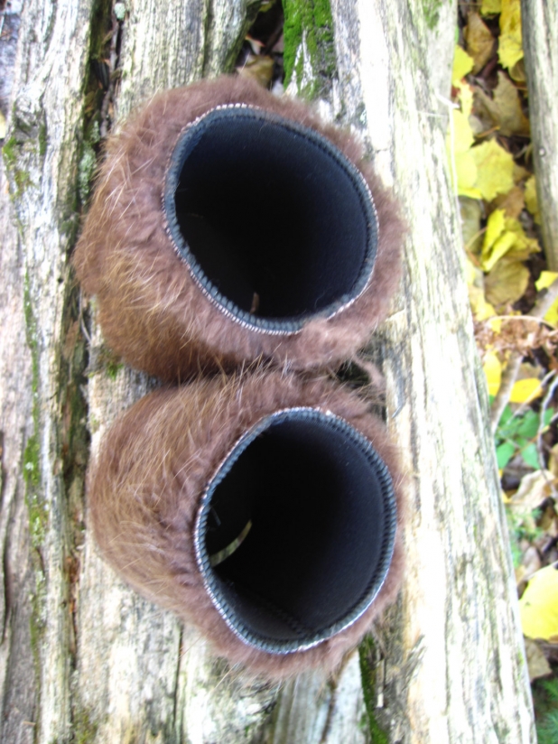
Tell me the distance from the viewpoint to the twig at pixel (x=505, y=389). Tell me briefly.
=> 38.8 centimeters from the camera.
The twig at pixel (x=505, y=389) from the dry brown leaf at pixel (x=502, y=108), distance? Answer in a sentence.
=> My estimate is 15.2 centimeters.
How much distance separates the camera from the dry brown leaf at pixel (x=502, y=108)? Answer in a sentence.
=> I'd say 41.7 centimeters.
